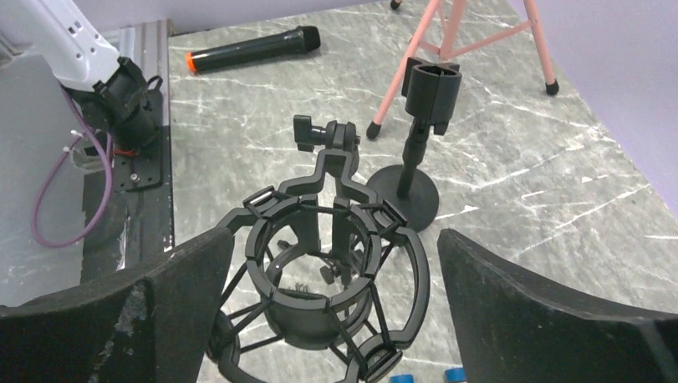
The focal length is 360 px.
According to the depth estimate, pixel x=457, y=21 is 57cm from the camera.
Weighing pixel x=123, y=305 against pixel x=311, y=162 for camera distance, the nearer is pixel x=123, y=305.
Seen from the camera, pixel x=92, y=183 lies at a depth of 55cm.
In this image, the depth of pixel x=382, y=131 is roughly 60cm.
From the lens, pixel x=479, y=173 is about 55cm away.
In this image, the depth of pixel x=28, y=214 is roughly 53cm.
